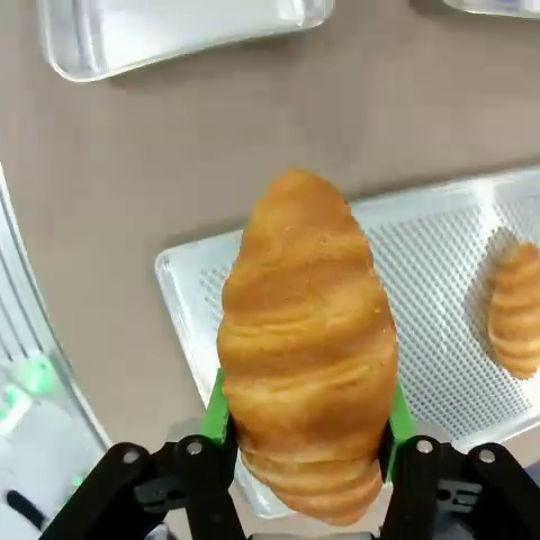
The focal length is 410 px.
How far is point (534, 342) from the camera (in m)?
0.331
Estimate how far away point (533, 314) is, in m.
0.325
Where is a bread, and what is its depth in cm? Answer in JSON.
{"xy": [309, 349], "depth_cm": 10.6}
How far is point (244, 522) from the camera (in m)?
0.412
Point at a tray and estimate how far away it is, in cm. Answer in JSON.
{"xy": [437, 236], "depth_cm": 33.2}
